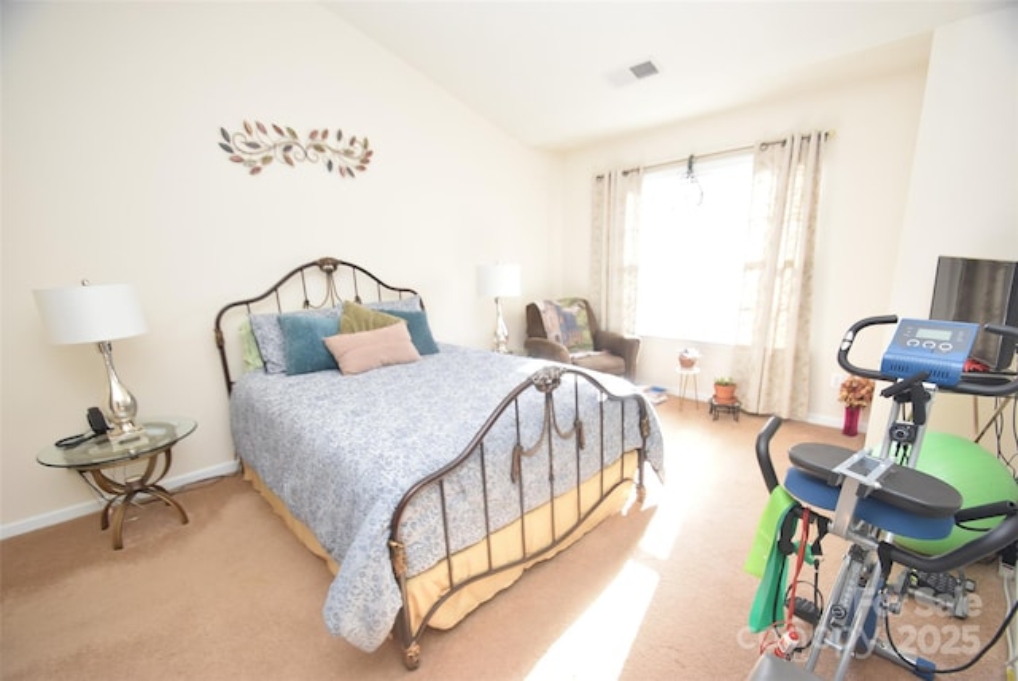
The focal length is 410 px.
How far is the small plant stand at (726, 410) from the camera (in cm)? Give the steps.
Endpoints: (708, 409), (741, 409)
Real size ≈ 27.1 cm
Apparent size = 741 − 708 = 33 px
Depth = focal length × real size / apparent size = 410 × 27.1 / 33 = 336.7 cm
